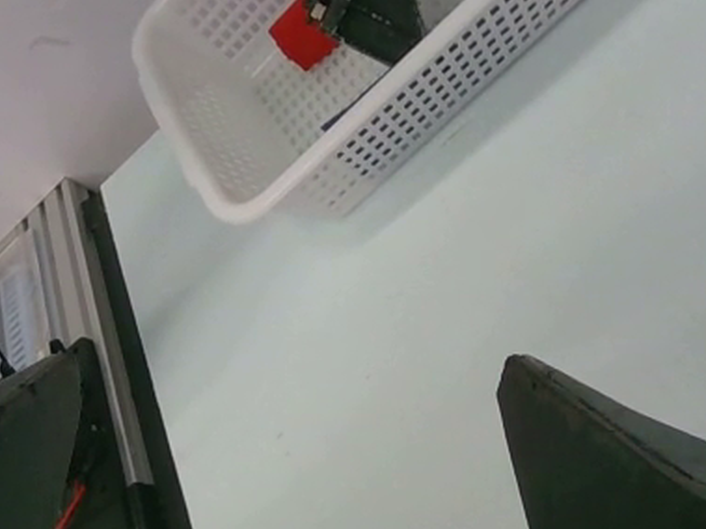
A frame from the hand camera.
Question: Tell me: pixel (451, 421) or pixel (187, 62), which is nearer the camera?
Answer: The closer one is pixel (451, 421).

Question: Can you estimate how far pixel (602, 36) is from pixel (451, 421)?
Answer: Around 26.5 cm.

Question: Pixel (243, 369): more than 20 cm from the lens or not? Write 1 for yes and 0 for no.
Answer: 1

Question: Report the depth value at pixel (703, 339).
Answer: Roughly 38.8 cm.

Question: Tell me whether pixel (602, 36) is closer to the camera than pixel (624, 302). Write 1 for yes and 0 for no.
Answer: 0

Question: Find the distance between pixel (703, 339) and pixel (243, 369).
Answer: ~31.0 cm

